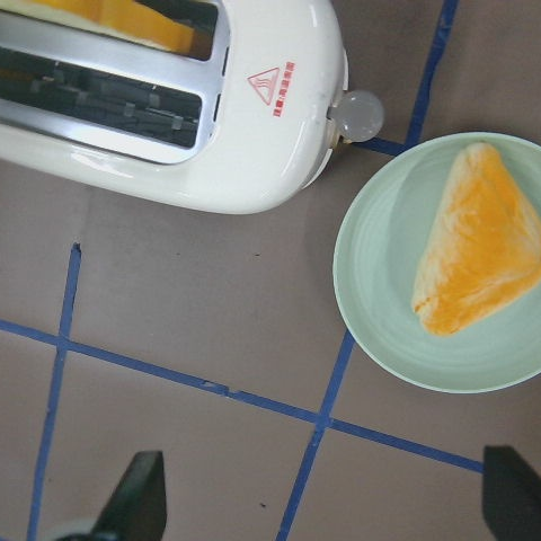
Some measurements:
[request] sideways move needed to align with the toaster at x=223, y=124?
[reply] left by 40 mm
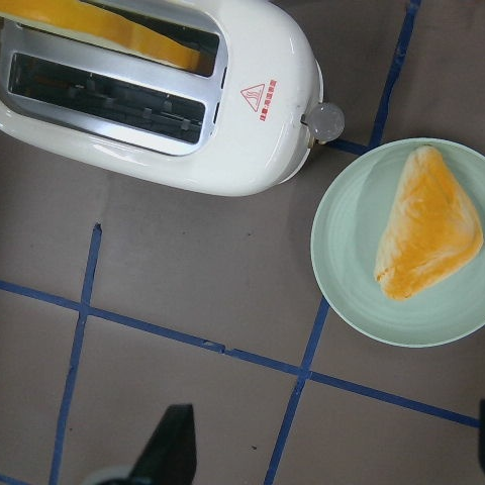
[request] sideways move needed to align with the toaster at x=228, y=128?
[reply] left by 57 mm
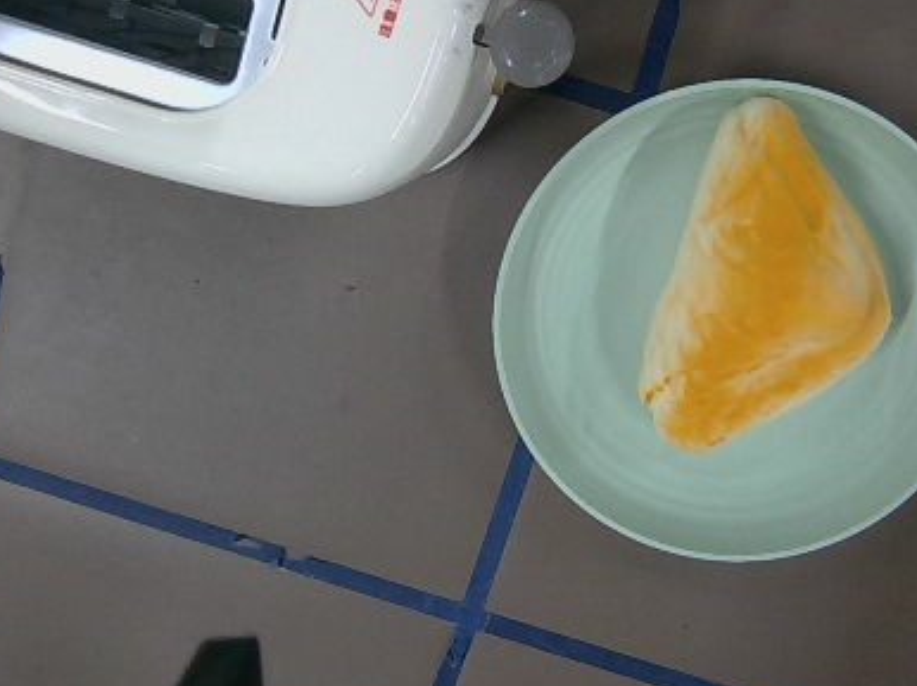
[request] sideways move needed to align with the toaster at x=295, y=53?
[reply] left by 70 mm
